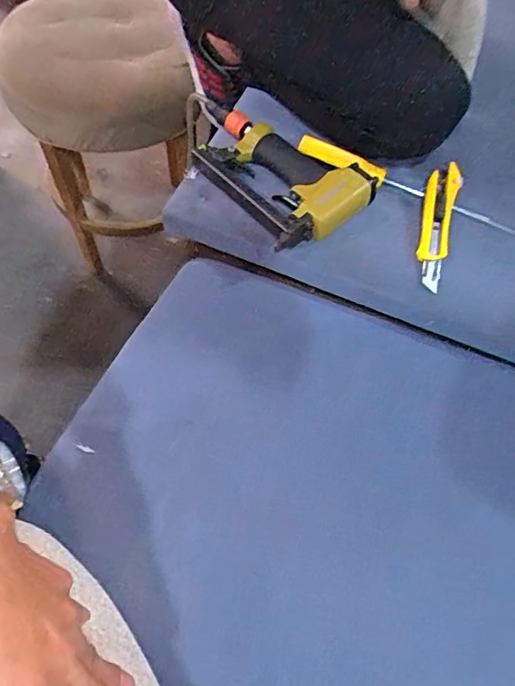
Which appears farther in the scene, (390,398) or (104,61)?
(104,61)

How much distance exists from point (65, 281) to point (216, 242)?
107.6cm

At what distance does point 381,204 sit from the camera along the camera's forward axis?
606mm

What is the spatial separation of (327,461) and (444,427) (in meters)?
0.133

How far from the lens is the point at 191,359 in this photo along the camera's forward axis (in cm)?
55.4

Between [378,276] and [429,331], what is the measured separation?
0.087m

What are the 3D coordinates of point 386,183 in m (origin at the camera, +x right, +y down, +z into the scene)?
(0.159, -0.197, 0.613)

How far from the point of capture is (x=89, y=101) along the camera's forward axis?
1.006 meters

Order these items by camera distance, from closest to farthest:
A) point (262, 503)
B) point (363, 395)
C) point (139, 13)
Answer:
point (262, 503) < point (363, 395) < point (139, 13)

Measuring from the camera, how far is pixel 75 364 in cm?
147.7

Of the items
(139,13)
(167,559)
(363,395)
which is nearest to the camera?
(167,559)

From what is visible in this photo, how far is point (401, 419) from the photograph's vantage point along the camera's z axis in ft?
1.756

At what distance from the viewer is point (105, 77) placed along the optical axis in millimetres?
1031

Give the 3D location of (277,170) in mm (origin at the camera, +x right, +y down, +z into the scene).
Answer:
(25, -213, 615)

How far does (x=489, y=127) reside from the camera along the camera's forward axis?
26.92 inches

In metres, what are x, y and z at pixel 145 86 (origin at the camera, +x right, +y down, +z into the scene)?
(-0.225, -0.516, 1.000)

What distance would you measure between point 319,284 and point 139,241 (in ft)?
3.500

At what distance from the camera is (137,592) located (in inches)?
16.89

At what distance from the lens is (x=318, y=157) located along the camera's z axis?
1.999 feet

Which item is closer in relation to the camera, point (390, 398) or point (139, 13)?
point (390, 398)

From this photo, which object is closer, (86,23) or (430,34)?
(430,34)

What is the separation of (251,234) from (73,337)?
1.063m

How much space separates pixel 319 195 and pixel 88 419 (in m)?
0.352
